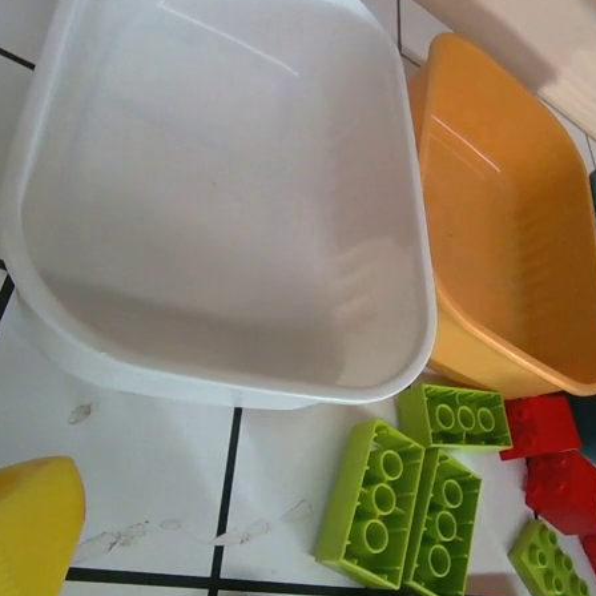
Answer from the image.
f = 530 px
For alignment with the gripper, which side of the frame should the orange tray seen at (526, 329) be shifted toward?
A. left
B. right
A. left
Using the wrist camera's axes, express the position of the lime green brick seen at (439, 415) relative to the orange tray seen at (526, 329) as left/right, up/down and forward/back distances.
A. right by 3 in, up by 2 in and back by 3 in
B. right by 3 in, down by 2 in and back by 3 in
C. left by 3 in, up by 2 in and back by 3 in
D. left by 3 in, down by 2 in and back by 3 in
D. left by 3 in, down by 2 in and back by 3 in
